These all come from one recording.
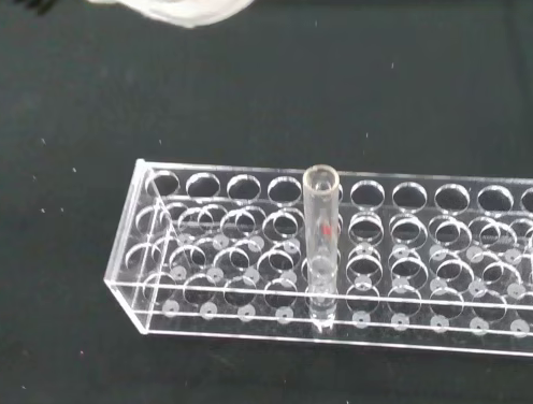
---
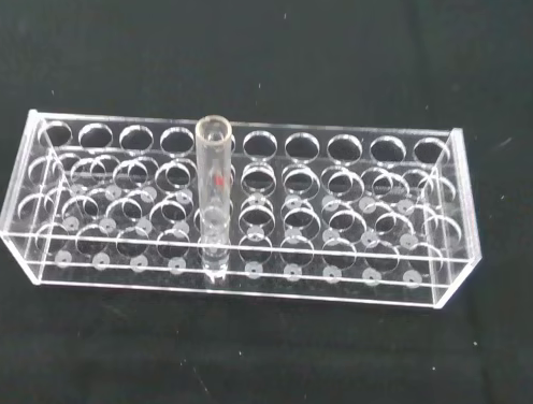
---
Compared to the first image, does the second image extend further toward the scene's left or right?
right
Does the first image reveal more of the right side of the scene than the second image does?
no
